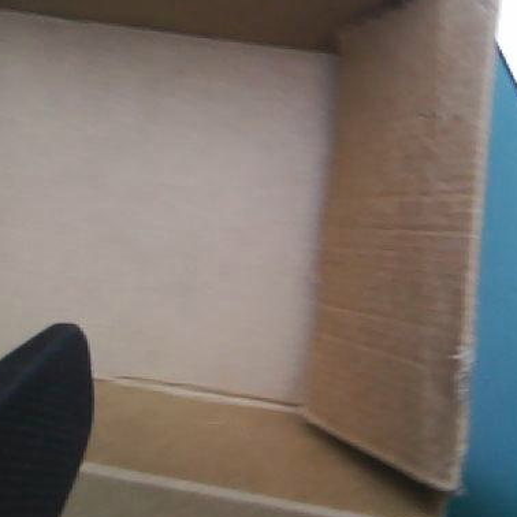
Is the box seen at (186, 137) to the gripper's left or to its right?
left

Along the line the hand is pointing, how far ahead of the fingertips does the box seen at (186, 137) lie? Answer in meters.
0.235

